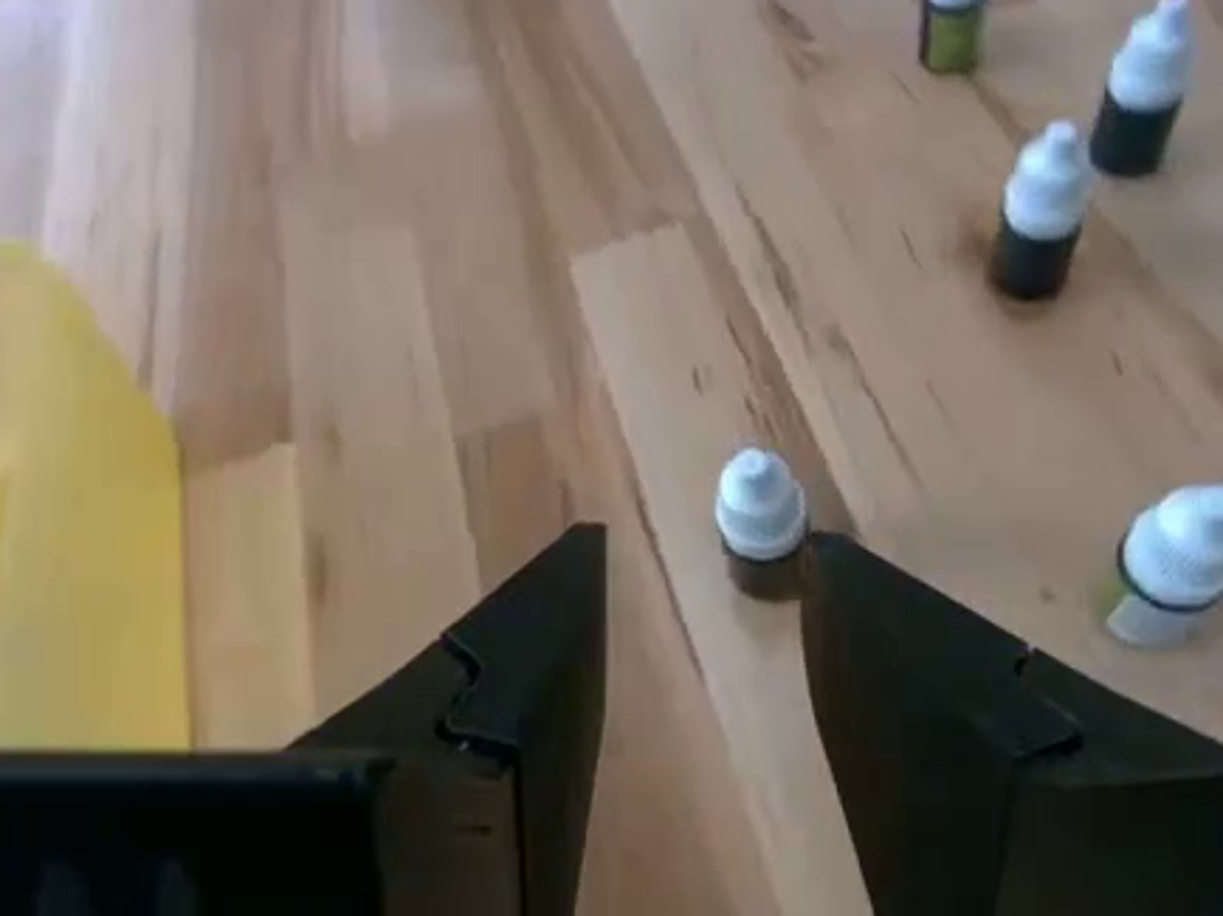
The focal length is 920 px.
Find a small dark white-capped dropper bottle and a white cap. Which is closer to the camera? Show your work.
Small dark white-capped dropper bottle: pixel (1153, 60), depth ~ 21.8 cm
White cap: pixel (759, 511), depth ~ 17.2 cm
Compare the depths: 17.2 < 21.8
Closer to the camera: white cap
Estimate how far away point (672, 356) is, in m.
0.244
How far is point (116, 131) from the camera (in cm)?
35.2
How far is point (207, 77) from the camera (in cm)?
36.0
